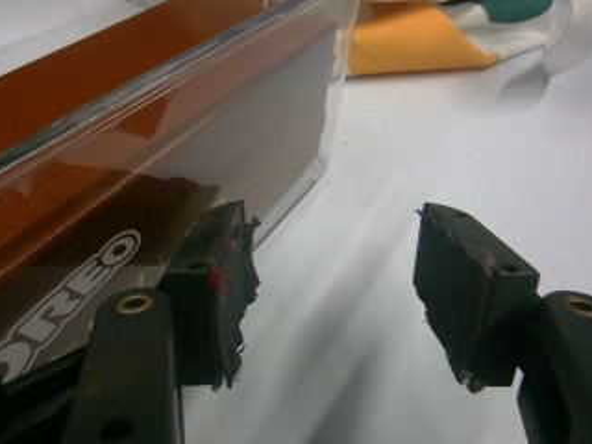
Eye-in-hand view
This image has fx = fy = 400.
**What is the distance between the camera and the surface at (60,211)?
A. 66mm
B. 184mm
C. 110mm**
A.

**I want to know how far the surface at (309,295) is from the camera.
A. 129mm
B. 265mm**
A.

**Is the surface at (413,311) in front of the surface at (197,354), as seen from the camera?
A. Yes
B. No**
B.

**What's the depth of the surface at (100,221) in this frame?
A. 41mm
B. 126mm
C. 72mm**
C.

